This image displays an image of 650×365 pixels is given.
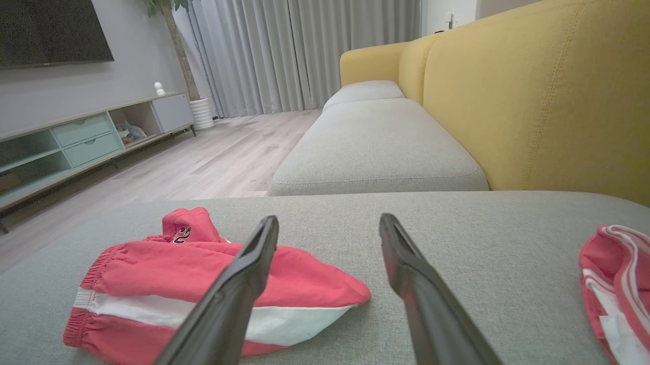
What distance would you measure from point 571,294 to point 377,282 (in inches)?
7.19

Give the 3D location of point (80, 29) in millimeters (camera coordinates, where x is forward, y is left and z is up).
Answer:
(1926, 2016, 1439)

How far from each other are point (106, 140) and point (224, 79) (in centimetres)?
216.2

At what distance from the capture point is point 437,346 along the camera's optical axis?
0.060 m

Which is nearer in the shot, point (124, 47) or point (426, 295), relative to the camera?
point (426, 295)

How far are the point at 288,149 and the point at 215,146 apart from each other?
2.804ft

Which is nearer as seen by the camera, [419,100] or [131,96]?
[419,100]

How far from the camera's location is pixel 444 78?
3.292 feet

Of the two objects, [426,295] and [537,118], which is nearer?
[426,295]

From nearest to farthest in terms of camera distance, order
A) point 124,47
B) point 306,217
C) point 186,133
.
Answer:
point 306,217
point 124,47
point 186,133

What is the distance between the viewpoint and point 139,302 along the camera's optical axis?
230 mm

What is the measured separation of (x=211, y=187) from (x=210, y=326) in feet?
5.377

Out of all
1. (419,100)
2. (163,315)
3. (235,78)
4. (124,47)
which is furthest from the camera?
(235,78)

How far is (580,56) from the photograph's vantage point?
1.275ft

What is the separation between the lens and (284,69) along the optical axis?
136.24 inches

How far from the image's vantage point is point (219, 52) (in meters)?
3.460

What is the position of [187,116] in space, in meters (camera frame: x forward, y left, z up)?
(2.791, 1.554, 0.975)

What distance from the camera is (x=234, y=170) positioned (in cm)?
176.8

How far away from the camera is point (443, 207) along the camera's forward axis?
0.387 m

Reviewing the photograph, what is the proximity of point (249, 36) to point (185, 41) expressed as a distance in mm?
834

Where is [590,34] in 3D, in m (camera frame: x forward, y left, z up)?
(0.375, -0.430, 0.274)

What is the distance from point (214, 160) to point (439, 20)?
227.1 cm

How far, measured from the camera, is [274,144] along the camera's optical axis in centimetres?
222.9
